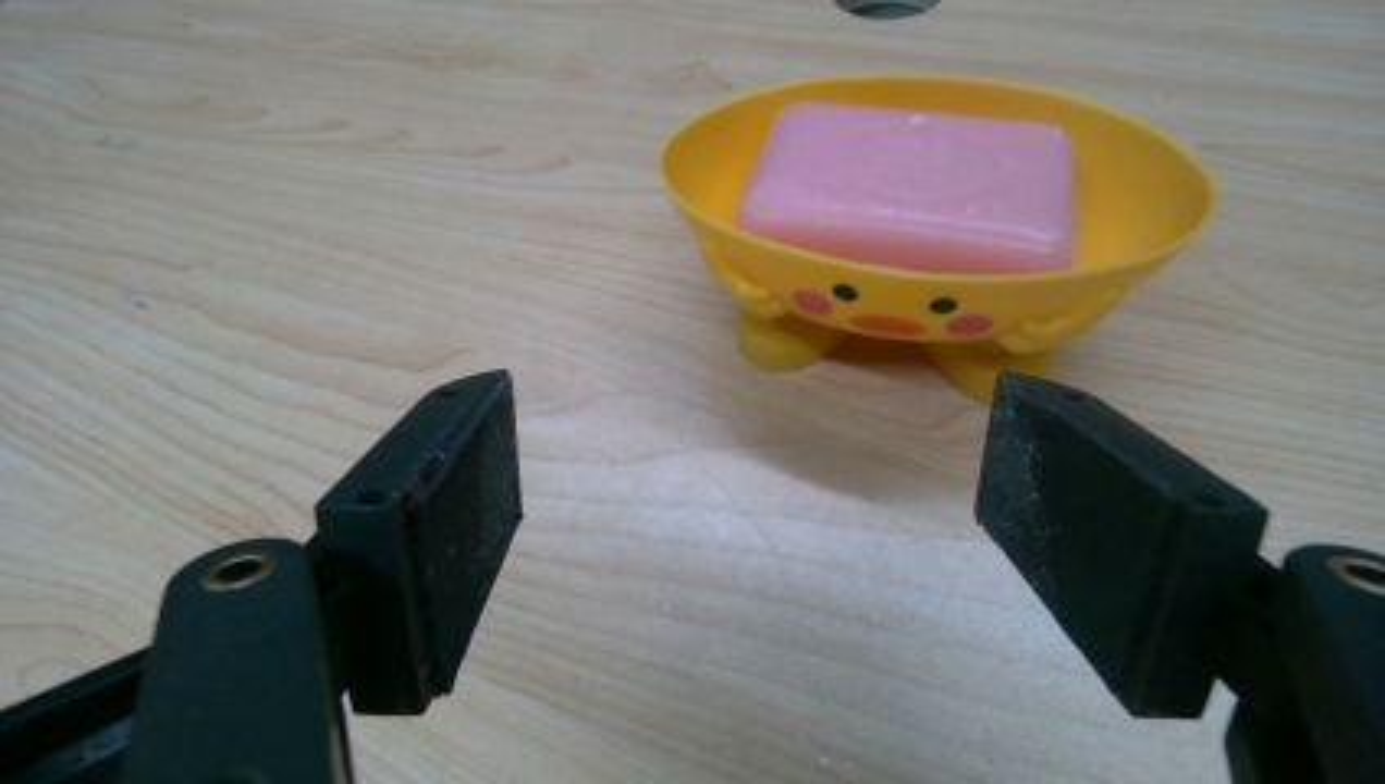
Question: I'd like the real length of the yellow oval dish near (1148, 197), please.
Answer: 11.2 cm.

Question: Please estimate how far the yellow oval dish near (1148, 197) lies from the pink soap bar near (926, 191).
Answer: 5.5 cm.

